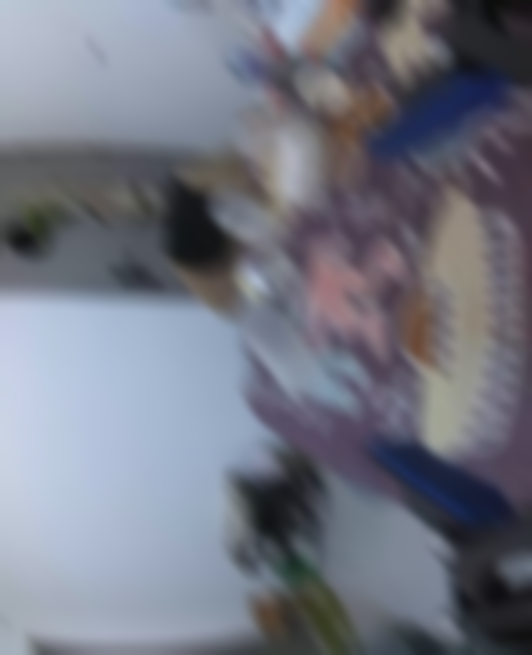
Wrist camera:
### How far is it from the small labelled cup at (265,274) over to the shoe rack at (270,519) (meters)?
1.747

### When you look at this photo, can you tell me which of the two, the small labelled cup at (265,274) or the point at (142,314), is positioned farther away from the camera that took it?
point at (142,314)

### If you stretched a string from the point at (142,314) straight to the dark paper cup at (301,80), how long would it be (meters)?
1.599

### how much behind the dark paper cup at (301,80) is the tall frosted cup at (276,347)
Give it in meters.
0.132

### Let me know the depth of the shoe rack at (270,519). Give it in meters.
1.810

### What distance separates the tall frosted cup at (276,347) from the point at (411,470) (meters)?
0.434

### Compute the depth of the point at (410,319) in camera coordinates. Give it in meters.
0.316

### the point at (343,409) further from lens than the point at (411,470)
yes

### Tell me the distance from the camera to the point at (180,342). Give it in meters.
1.858

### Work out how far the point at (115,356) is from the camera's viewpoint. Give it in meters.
1.731

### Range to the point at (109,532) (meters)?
1.646

